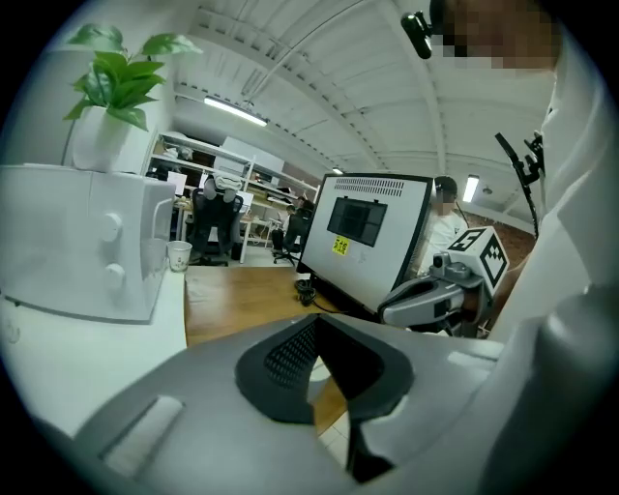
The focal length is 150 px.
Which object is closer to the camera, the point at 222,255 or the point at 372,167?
the point at 222,255

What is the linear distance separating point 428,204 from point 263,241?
326.2 centimetres

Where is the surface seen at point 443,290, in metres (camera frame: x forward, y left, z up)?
(0.142, -0.163, -0.054)

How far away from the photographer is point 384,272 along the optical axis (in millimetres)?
389

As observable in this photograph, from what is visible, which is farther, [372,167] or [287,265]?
[372,167]

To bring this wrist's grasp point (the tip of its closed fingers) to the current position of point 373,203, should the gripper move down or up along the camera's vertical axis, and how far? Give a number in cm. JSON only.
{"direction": "up", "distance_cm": 18.9}

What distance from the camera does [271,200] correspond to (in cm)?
315.1

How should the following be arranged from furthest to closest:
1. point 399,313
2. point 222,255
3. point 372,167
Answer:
point 372,167 → point 222,255 → point 399,313

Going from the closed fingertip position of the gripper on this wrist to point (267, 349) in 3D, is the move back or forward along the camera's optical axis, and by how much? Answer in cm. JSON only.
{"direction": "back", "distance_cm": 5.3}

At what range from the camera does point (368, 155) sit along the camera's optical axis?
2.762m

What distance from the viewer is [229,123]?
2.465 meters

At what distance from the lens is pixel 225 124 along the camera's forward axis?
8.109 feet

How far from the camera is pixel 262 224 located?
317.8 cm

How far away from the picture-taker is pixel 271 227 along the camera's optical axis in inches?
130.21

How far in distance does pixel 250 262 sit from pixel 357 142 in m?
3.033

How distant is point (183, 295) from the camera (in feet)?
0.956

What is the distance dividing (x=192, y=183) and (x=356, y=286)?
387.7 centimetres

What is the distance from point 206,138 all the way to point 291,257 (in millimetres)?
3798

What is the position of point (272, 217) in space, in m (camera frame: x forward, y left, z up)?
(3.677, 1.038, 0.773)

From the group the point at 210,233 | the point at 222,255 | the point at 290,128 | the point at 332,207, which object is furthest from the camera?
the point at 290,128

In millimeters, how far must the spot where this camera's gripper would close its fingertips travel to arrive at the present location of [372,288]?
351

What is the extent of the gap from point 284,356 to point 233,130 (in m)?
4.326

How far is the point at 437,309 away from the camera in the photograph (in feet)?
0.445

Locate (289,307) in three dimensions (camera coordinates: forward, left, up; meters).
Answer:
(0.443, 0.072, -0.195)

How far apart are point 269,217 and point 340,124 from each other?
2.636 meters

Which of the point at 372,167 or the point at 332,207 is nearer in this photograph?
the point at 332,207

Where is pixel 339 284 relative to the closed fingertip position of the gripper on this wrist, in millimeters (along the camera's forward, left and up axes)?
(386, -88, -79)
